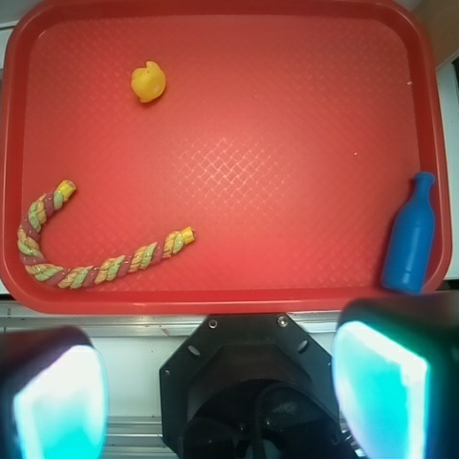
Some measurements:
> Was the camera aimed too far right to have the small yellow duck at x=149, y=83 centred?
yes
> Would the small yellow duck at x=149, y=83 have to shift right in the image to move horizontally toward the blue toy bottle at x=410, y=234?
yes
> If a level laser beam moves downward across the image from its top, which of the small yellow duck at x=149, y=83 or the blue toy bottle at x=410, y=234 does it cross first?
the small yellow duck
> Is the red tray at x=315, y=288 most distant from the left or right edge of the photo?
left
